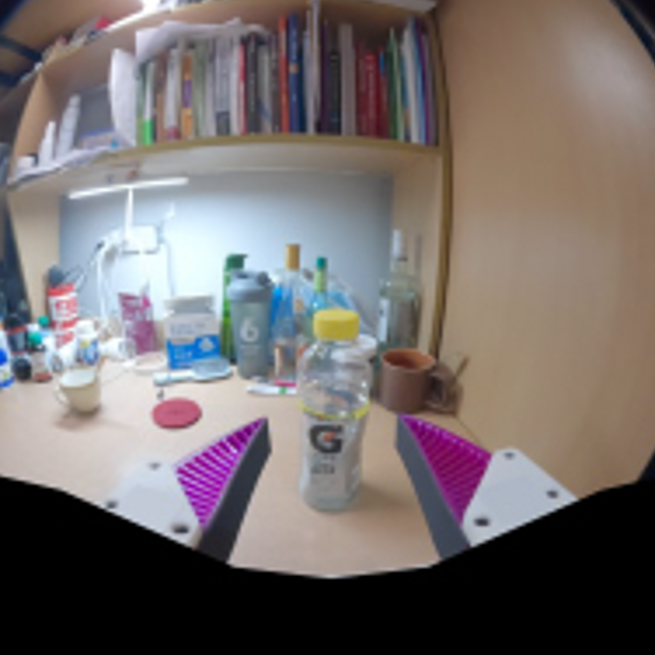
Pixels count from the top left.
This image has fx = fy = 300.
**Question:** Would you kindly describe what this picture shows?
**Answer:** A gripper with two purple-ribbed fingers is facing a clear bottle with a yellow cap on a cluttered wooden desk, with a shelf of books above.

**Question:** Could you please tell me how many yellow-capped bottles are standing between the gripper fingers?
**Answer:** There is one yellow-capped bottle between the gripper fingers.

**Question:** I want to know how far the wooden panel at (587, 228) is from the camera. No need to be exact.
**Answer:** 218 mm.

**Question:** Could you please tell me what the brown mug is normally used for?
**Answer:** Drinking hot beverages

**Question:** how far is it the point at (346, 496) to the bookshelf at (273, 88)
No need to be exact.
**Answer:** 653 mm.

